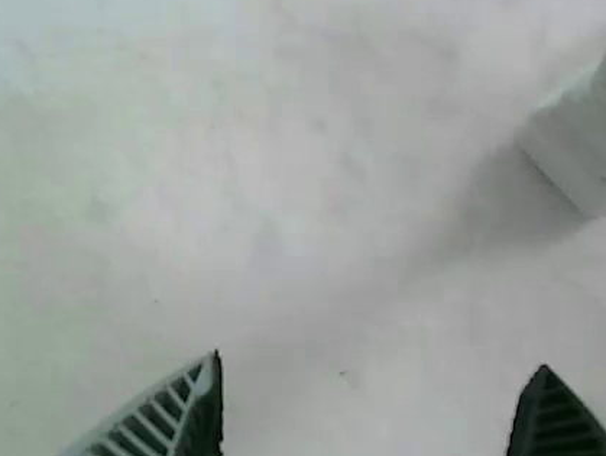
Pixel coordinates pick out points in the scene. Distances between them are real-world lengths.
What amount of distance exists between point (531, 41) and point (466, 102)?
24 mm

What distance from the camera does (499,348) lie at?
16.7cm

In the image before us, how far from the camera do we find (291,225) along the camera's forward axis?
0.186 m

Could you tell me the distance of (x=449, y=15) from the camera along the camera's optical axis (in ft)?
0.638

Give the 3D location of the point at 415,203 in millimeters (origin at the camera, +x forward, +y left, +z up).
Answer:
(181, -31, 7)

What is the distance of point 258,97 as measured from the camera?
0.199 m

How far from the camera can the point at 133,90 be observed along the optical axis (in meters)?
0.208

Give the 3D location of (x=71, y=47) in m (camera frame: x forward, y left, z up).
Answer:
(0.217, 0.077, 0.060)

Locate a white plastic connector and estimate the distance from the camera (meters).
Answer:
[599, 126], 0.151 meters

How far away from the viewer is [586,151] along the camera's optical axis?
0.161m

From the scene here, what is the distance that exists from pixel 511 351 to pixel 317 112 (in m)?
0.085

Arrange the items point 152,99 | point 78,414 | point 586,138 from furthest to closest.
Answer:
point 152,99 → point 78,414 → point 586,138

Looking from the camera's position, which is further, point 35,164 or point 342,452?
point 35,164

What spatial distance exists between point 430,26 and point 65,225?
124mm

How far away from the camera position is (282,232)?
186 mm

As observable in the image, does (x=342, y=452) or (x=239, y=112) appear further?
(x=239, y=112)

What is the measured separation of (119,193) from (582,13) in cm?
14.1

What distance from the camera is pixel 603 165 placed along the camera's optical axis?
160mm
